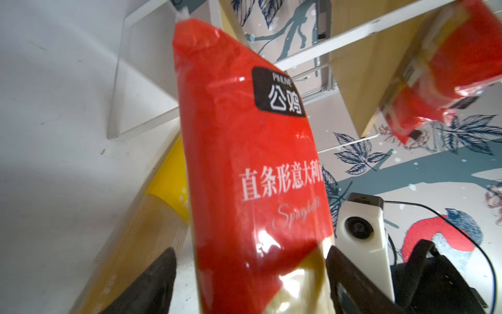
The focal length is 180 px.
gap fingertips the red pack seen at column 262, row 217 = 3.3 cm
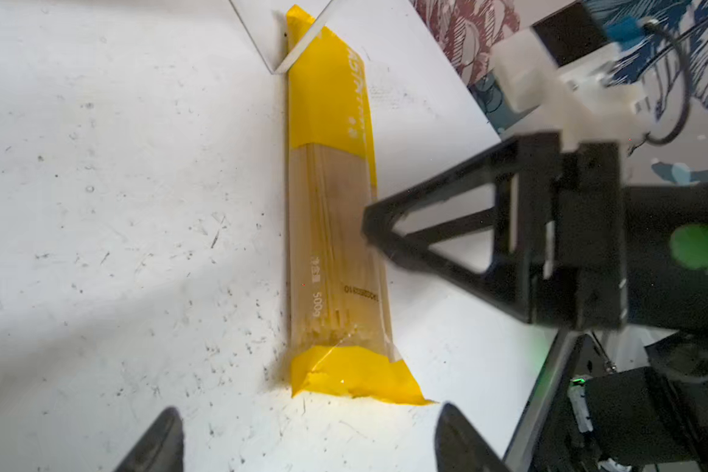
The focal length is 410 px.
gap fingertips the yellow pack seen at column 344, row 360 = 12.1 cm
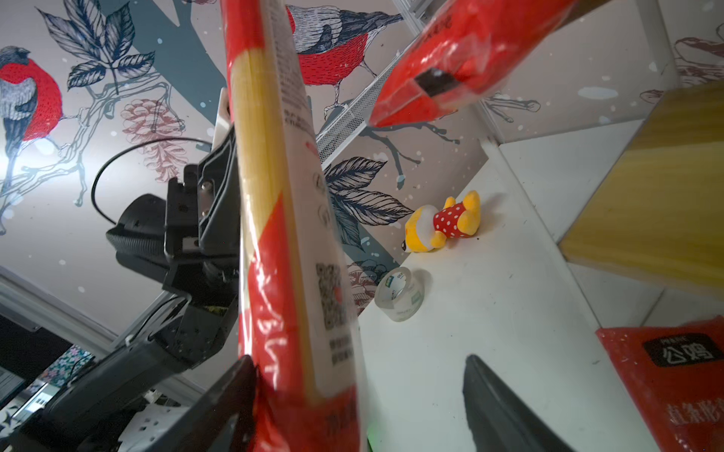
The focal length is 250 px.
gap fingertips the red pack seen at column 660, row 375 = 27.2 cm
